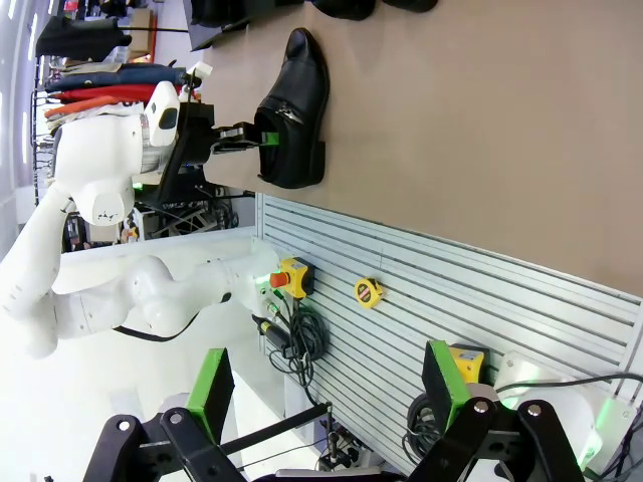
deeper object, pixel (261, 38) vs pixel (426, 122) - Pixel (261, 38).
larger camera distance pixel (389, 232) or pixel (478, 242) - Pixel (389, 232).
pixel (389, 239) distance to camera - 694 mm.
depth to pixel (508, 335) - 510 mm.
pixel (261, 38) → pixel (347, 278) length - 560 mm.
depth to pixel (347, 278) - 811 mm.
